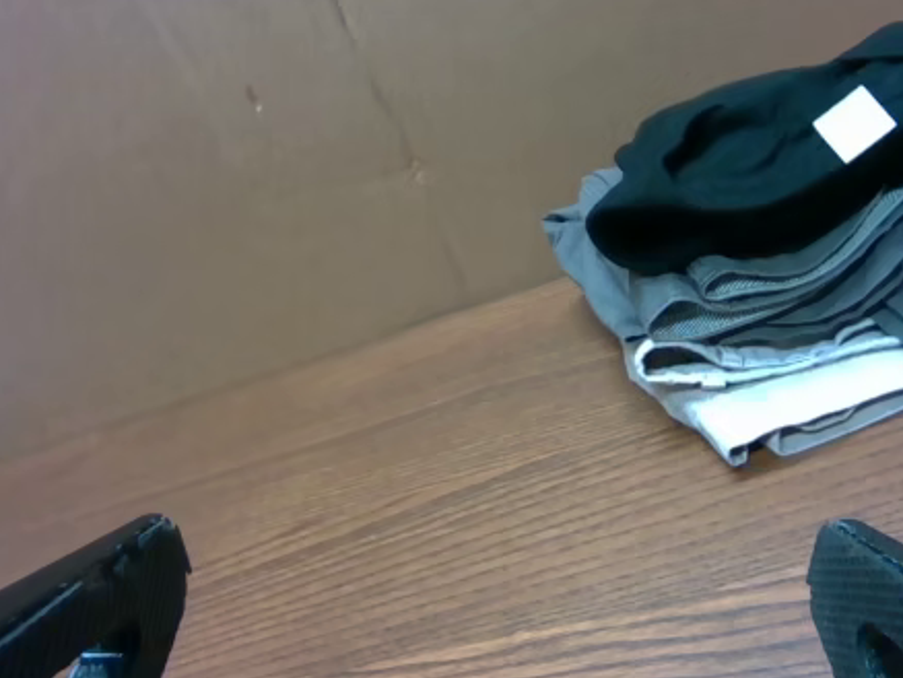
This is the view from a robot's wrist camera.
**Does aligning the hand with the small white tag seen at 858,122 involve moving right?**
yes

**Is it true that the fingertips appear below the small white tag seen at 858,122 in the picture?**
yes

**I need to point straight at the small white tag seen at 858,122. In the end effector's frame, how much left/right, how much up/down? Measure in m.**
right 0.164m; up 0.022m

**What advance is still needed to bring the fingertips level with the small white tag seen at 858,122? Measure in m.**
0.243m

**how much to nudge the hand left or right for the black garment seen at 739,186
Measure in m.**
right 0.116m

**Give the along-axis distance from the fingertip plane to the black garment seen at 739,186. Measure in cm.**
24.8cm

